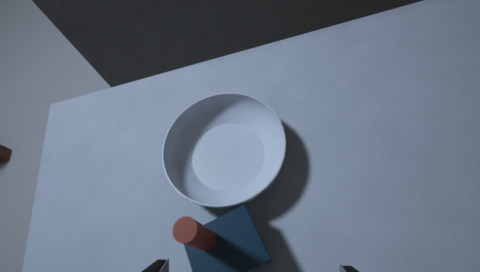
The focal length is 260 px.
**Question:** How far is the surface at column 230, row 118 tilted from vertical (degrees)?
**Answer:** ~60 degrees

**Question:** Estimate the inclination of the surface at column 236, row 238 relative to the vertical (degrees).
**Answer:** ~90 degrees

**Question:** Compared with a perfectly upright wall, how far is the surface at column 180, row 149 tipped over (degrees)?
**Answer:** ~49 degrees

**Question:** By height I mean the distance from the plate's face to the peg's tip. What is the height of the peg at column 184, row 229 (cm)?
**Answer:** ~6.8 centimetres

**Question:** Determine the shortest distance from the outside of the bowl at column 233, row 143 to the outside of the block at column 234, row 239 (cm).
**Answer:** ~0.6 centimetres

